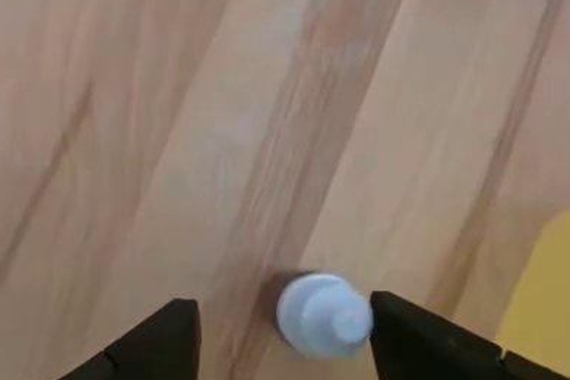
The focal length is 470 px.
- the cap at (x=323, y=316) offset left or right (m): 0.005 right
